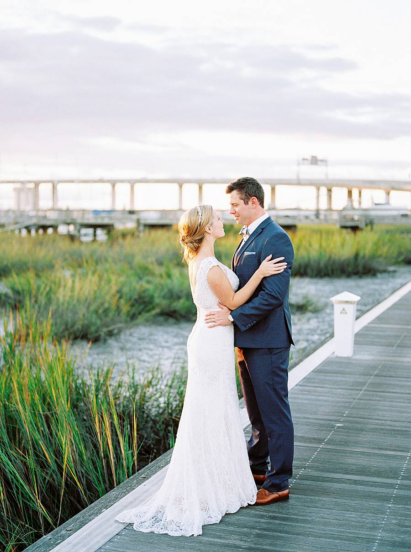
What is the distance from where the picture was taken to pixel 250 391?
382 cm

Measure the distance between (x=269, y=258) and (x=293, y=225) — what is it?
4195 cm

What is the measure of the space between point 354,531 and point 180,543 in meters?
0.85

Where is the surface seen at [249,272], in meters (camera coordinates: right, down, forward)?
(0.23, -0.02, 3.66)

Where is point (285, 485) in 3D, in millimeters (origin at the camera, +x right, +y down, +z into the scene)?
(429, 1123, 3754)

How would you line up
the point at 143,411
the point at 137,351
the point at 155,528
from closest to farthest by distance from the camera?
the point at 155,528, the point at 143,411, the point at 137,351

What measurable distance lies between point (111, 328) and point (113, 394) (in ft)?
18.6

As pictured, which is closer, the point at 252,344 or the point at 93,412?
the point at 252,344

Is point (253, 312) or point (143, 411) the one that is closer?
point (253, 312)

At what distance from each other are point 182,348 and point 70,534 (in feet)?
25.5

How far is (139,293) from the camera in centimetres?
1474

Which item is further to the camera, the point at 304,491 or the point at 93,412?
the point at 93,412

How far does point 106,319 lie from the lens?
11.9 m

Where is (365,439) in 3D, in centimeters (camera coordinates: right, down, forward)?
(113, 115, 495)

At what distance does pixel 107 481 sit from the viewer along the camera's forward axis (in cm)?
443

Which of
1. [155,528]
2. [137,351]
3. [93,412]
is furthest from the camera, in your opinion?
[137,351]

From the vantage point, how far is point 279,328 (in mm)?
3611

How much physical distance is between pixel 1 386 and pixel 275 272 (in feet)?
8.64

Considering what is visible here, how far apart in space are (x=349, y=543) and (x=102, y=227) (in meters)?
47.2

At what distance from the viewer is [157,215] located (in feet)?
163

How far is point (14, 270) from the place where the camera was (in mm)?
18203

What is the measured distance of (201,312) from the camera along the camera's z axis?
144 inches

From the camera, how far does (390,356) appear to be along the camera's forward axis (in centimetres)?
807
